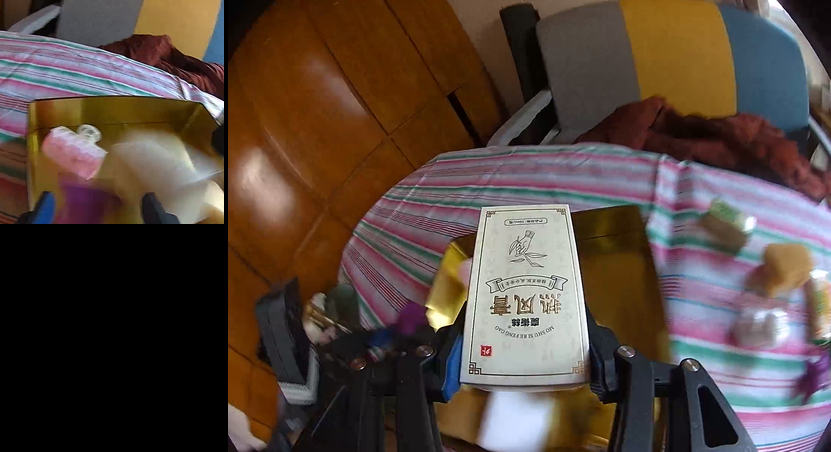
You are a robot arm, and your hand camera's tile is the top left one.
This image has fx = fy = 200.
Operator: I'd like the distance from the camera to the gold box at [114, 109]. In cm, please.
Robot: Approx. 27.6 centimetres.
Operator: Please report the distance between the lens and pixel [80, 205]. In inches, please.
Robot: Approx. 7.4 inches.
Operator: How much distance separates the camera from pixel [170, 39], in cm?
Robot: Approx. 62.4 centimetres.
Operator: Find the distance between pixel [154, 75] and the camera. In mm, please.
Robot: Approx. 460 millimetres.
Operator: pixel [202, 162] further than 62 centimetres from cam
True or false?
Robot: False.
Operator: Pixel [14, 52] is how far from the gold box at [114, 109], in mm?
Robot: Approx. 294 millimetres.
